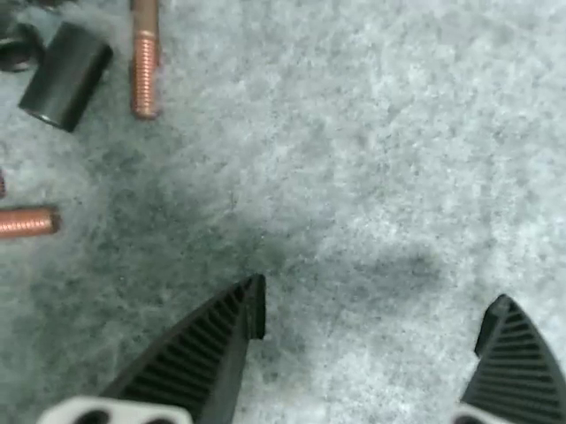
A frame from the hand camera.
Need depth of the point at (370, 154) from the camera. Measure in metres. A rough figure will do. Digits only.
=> 0.14
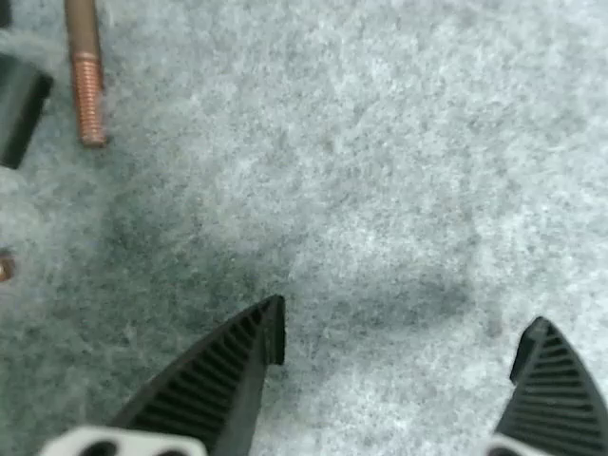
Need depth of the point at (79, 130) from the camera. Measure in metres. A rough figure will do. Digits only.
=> 0.14
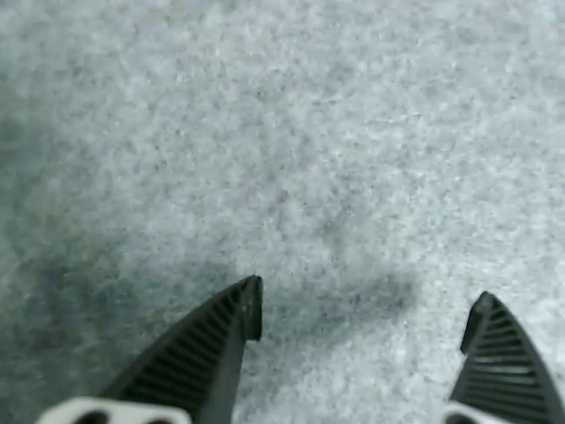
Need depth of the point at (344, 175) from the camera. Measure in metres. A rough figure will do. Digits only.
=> 0.14
